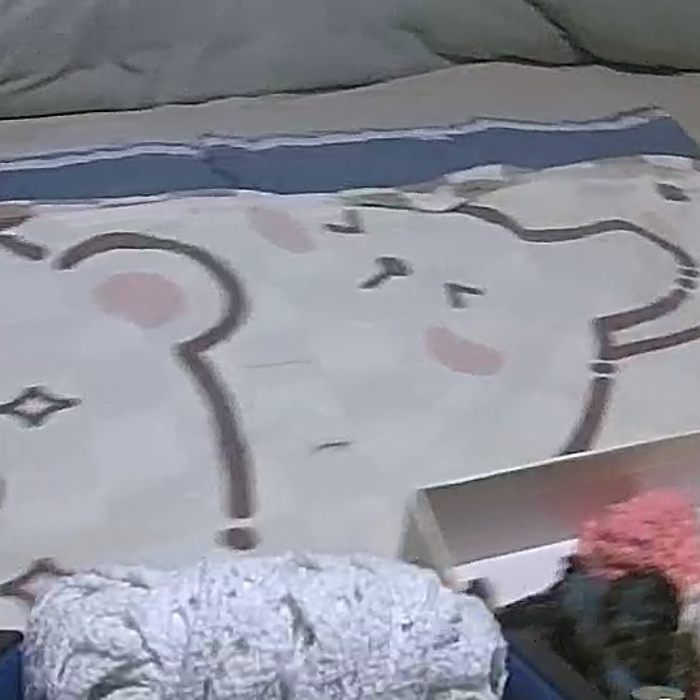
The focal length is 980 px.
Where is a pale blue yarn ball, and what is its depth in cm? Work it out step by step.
Location: (265, 691)
Edge pixels: (24, 685), (503, 695)
Apparent size = √((503 - 24)² + (695 - 685)²) = 479 px
Actual size ≈ 6.3 cm
Distance = focal length × actual size / apparent size = 980 × 6.3 / 479 = 12.9 cm
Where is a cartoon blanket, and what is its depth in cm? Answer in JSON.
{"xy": [55, 370], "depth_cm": 44.8}
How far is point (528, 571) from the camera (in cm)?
38.3
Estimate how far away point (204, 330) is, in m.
0.482
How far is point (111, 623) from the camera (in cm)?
12.6
